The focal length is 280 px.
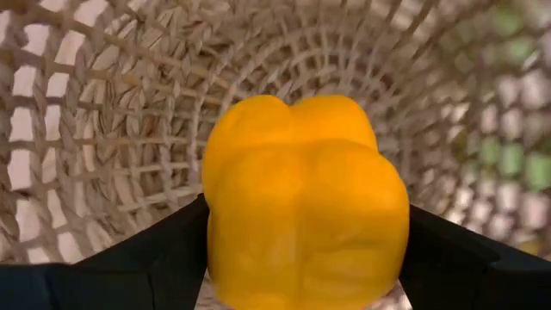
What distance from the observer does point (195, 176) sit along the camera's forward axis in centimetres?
23.9

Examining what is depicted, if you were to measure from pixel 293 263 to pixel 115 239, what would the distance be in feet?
0.575

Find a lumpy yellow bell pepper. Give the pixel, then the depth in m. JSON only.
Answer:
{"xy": [306, 202], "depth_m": 0.074}

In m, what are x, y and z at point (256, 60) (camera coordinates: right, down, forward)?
(-0.014, -0.083, 0.242)

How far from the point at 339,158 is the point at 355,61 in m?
0.212

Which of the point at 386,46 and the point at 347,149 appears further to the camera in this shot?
the point at 386,46

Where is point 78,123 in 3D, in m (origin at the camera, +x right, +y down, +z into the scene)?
(-0.124, -0.021, 0.176)

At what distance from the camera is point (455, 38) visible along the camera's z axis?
21.4 centimetres

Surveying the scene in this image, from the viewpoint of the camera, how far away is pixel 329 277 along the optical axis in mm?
78

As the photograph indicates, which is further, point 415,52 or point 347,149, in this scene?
point 415,52

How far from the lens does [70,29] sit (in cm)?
15.0

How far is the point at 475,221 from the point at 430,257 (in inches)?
7.94

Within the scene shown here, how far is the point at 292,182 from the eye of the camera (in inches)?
2.99

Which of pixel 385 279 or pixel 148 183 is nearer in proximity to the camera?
pixel 385 279

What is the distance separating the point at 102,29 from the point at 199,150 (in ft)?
0.357

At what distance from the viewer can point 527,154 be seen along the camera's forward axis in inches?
7.54

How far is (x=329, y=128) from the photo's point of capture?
0.286 feet

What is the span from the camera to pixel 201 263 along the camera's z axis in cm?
8.6
